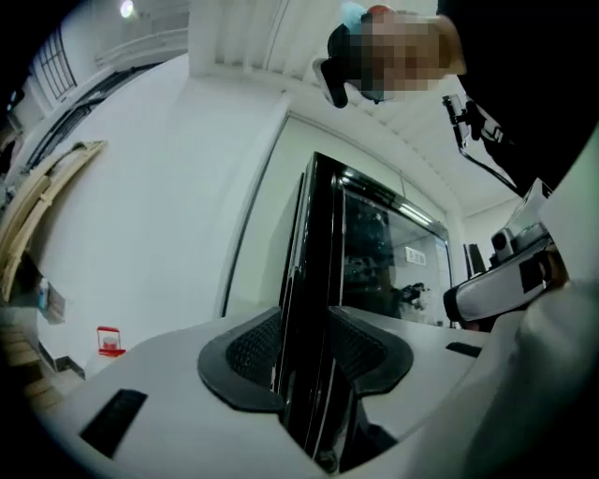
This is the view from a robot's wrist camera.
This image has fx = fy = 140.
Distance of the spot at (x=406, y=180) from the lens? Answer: 179 centimetres
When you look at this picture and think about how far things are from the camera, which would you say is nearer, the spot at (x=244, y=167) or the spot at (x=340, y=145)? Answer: the spot at (x=244, y=167)
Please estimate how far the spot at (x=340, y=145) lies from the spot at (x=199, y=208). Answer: 147 centimetres
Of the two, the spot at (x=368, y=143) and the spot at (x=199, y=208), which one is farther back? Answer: the spot at (x=368, y=143)
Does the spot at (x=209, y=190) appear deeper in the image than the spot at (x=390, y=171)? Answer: no
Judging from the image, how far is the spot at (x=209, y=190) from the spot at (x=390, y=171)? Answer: 209 centimetres
